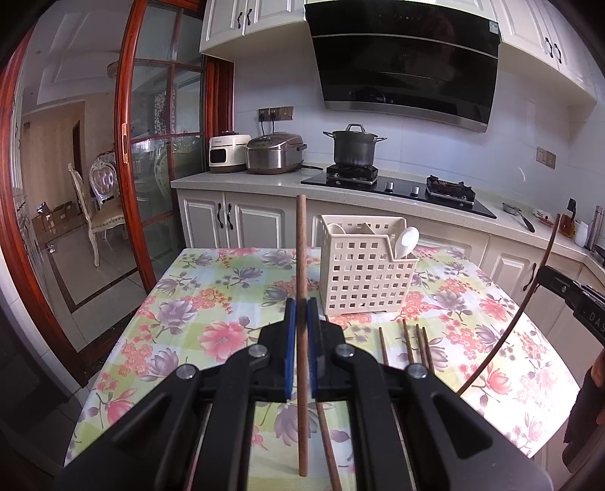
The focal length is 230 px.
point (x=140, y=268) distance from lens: 116.8cm.
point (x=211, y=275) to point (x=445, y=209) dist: 73.8cm.
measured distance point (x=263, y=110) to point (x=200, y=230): 89.2cm.
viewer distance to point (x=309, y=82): 116.9cm.
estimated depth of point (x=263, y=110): 135.6cm.
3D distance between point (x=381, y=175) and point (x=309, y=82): 73.5cm.
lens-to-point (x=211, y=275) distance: 47.5cm.
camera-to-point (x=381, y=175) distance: 122.2cm.
